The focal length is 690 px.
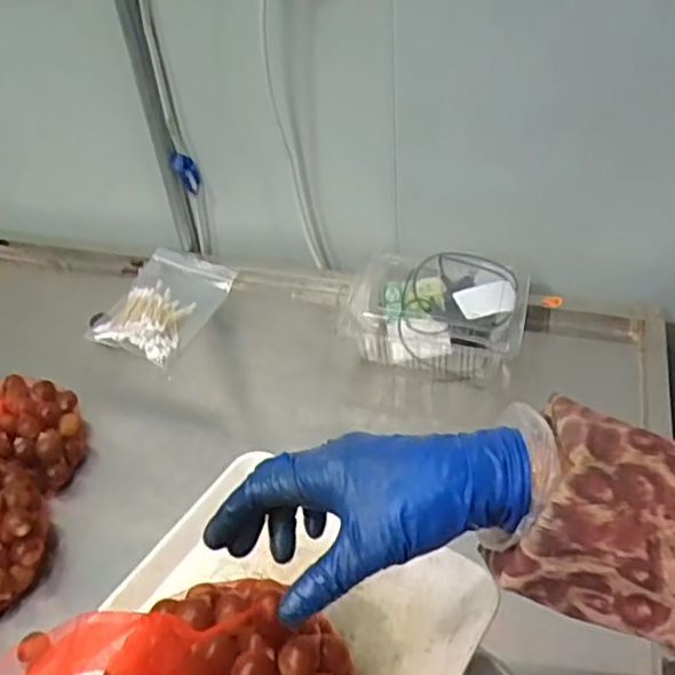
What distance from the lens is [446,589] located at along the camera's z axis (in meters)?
0.440

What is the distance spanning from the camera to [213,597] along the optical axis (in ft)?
1.276

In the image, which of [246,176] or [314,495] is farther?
[246,176]

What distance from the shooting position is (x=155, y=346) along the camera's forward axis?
715 millimetres

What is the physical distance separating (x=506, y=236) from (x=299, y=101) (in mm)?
245

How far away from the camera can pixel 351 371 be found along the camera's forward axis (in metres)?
0.706

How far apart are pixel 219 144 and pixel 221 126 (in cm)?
2.5

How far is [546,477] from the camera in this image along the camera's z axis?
0.317m

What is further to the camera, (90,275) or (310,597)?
(90,275)

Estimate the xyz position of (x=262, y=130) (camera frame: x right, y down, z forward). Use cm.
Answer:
(-7.2, -20.0, 66.9)

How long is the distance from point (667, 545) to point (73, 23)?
65.2cm

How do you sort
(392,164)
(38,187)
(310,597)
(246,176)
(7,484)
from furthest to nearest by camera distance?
(38,187)
(246,176)
(392,164)
(7,484)
(310,597)

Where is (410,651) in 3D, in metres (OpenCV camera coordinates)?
(0.044, 0.189, 0.416)

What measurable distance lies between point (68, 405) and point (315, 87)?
36.7 centimetres

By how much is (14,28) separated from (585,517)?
677 mm

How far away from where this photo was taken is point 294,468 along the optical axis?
1.109 feet

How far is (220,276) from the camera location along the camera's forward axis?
30.88 inches

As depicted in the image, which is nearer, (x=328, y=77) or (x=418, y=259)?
(x=328, y=77)

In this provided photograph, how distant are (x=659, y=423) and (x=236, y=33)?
0.534 m

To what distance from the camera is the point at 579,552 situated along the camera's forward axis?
1.007 ft

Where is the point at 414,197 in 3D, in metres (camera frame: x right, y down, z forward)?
(0.077, -0.139, 0.688)

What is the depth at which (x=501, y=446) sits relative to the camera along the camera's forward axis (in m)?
0.328

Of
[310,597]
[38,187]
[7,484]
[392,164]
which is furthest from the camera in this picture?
[38,187]
